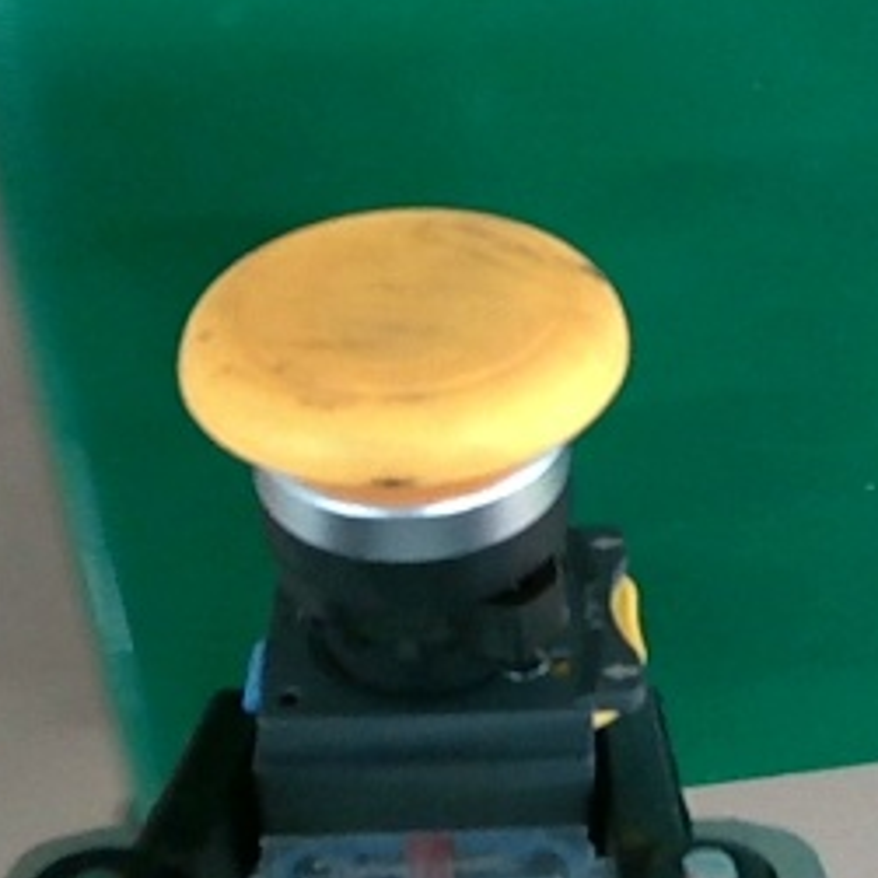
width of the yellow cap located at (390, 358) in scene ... 4.0 cm
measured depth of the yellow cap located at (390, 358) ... 11.8 cm
